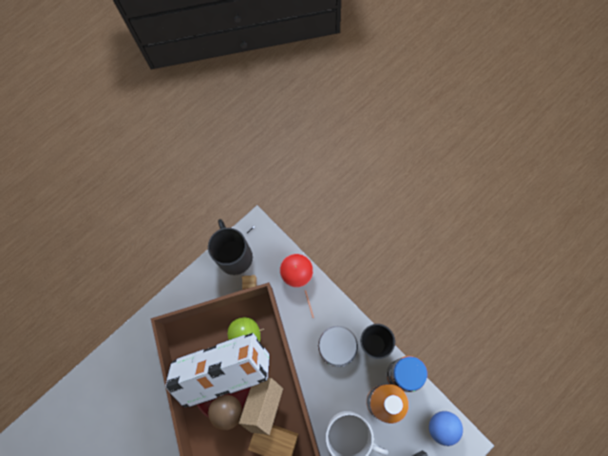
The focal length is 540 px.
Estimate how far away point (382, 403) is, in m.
0.967
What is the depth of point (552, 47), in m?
2.245
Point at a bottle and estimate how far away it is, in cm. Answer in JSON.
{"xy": [388, 403], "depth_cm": 94.0}
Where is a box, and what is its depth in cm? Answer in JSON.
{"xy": [261, 407], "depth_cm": 102.2}
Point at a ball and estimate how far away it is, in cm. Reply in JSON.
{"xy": [446, 428], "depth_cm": 104.6}
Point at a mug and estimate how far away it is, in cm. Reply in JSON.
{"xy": [230, 250], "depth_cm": 123.4}
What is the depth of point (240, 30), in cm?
215.3
